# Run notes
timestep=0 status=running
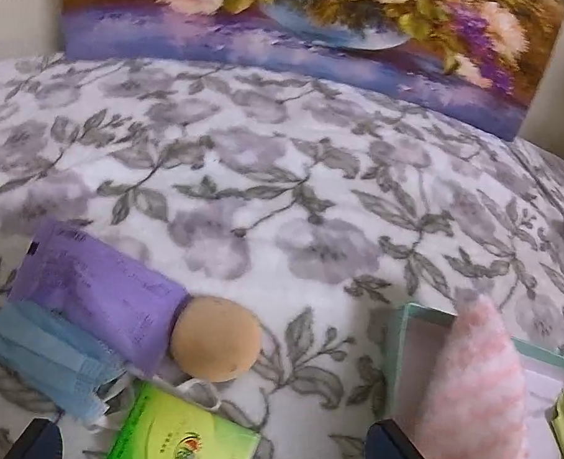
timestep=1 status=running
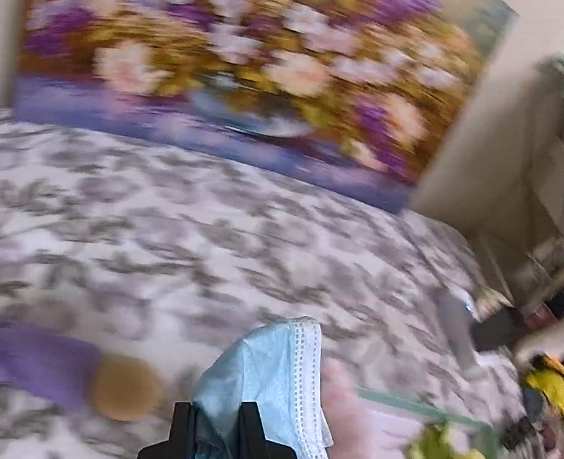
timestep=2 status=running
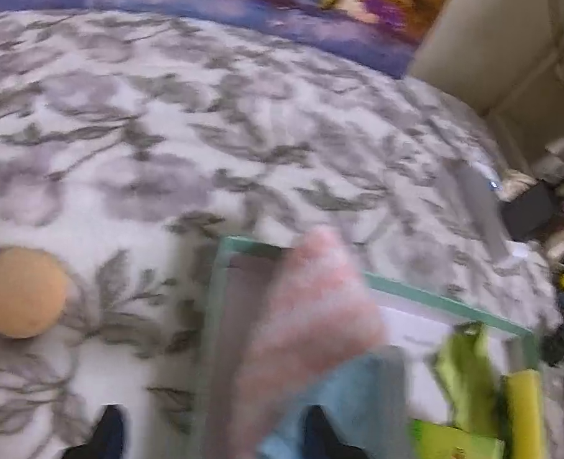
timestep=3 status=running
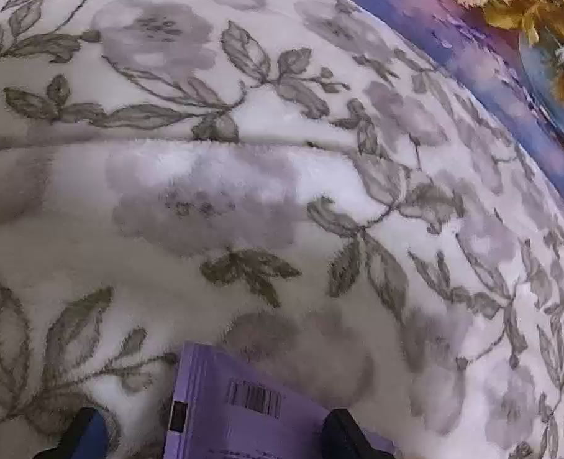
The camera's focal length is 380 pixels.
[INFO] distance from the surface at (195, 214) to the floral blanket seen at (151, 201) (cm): 1.8
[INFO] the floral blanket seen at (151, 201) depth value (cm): 13.5
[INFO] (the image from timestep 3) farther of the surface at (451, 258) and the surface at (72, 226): surface at (451, 258)
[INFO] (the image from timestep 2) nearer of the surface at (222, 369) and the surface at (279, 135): surface at (222, 369)
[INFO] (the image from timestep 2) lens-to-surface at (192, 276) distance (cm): 21.5
